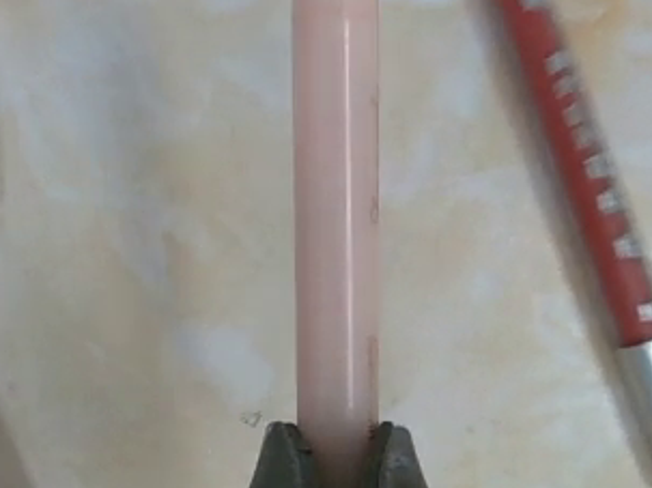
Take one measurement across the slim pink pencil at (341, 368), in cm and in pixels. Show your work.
Physical size ≈ 1.1 cm
Opposite edges: (298, 368), (375, 368)
Size in the image = 375 − 298 = 77 px
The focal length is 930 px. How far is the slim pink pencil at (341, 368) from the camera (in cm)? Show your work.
Depth = focal length × physical size / size in the image = 930 × 1.1 / 77 = 13.3 cm
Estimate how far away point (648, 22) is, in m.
0.218
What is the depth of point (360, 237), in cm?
13.1
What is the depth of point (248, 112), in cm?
20.9
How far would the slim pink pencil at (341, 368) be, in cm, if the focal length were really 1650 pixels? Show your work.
Depth = focal length × physical size / size in the image = 1650 × 1.1 / 77 = 23.6 cm
